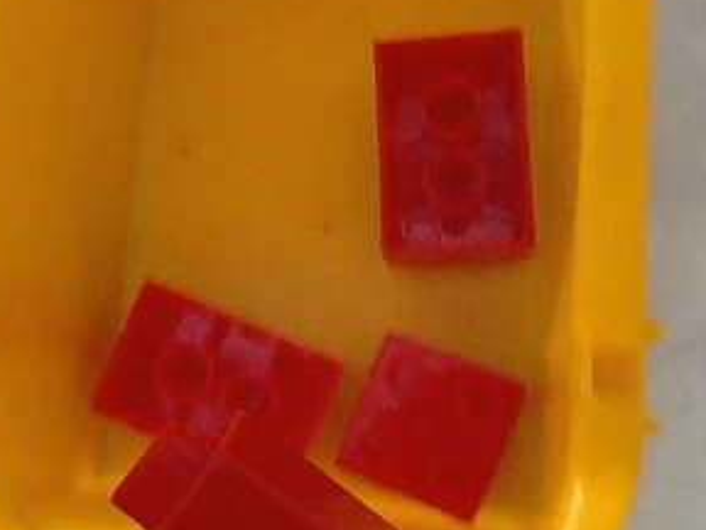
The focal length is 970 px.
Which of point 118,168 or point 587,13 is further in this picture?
point 118,168

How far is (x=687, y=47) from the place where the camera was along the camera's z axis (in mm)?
231

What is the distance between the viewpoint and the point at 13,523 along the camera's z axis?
7.15 inches

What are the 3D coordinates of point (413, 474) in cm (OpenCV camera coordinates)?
(1.2, 4.4, 20.1)

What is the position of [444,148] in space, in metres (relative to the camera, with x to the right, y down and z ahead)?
(0.019, -0.025, 0.211)

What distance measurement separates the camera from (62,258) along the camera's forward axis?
196mm

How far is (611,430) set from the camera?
0.146 meters

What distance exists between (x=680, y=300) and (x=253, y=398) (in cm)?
9.8

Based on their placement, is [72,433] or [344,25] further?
[344,25]

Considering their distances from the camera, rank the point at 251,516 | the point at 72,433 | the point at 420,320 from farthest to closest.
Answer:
the point at 420,320 → the point at 72,433 → the point at 251,516

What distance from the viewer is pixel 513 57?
0.211 metres

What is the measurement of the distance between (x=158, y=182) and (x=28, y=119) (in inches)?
2.27

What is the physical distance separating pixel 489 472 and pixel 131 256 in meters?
0.098

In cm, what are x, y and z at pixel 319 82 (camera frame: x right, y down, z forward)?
(-0.8, -4.5, 23.6)

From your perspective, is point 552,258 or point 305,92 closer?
point 552,258

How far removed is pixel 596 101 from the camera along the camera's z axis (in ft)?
0.506

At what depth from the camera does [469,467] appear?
19.9 centimetres

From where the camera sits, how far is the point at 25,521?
18.3cm

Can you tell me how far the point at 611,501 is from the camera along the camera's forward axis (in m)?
0.150

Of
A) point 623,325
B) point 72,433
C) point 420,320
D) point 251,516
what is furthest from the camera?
point 420,320

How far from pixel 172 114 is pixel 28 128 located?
0.203ft

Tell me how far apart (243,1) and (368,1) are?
0.103 feet

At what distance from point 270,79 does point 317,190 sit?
31mm
